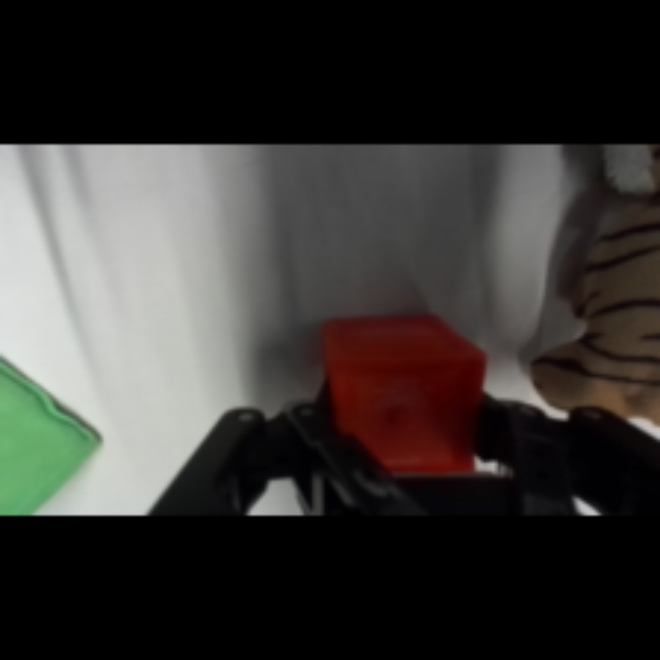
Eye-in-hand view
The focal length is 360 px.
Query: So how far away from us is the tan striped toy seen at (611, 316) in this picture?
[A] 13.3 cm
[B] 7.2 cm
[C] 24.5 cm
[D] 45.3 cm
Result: A
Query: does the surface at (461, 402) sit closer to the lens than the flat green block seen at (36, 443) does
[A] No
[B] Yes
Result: B
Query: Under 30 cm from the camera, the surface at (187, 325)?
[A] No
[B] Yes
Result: B
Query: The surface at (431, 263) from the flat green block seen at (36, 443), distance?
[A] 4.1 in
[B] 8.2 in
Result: B
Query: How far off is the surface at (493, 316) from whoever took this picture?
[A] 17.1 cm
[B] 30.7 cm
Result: A
